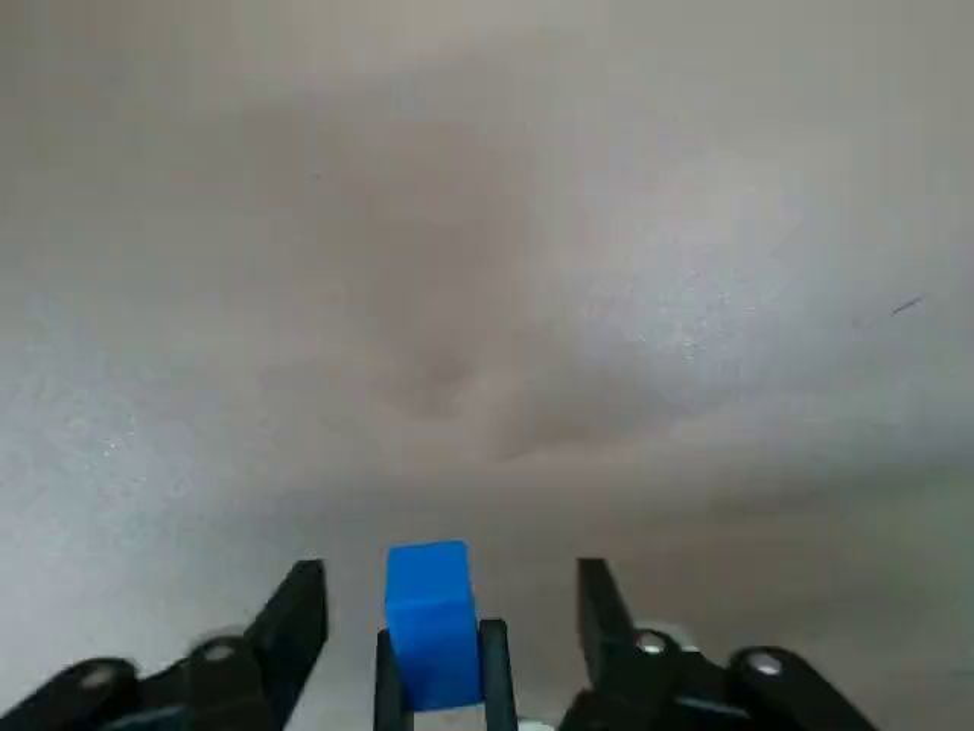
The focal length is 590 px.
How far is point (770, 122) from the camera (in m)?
0.16
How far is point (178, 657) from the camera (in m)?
0.23
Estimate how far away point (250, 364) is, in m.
0.18
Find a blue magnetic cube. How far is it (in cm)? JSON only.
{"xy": [431, 612], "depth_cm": 12.4}
